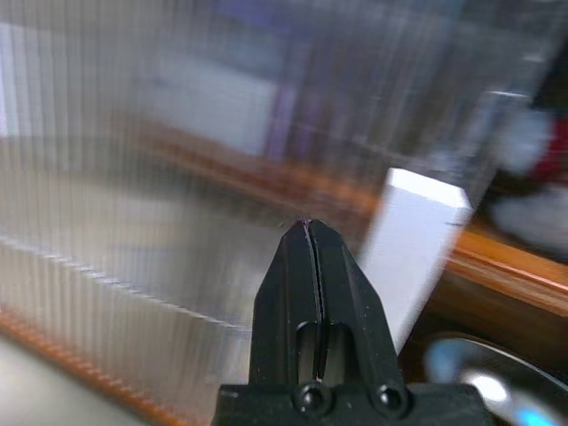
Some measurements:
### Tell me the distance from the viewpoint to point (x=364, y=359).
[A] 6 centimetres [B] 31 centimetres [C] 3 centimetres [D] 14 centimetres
A

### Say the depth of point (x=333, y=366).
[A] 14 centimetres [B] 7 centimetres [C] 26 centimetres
B

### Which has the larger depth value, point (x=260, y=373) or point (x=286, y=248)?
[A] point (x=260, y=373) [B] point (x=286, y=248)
B

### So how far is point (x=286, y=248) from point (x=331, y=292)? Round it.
2 centimetres

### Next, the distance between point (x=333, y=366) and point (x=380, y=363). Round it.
1 centimetre

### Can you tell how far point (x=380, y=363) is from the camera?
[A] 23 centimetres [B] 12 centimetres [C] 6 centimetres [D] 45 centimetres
C

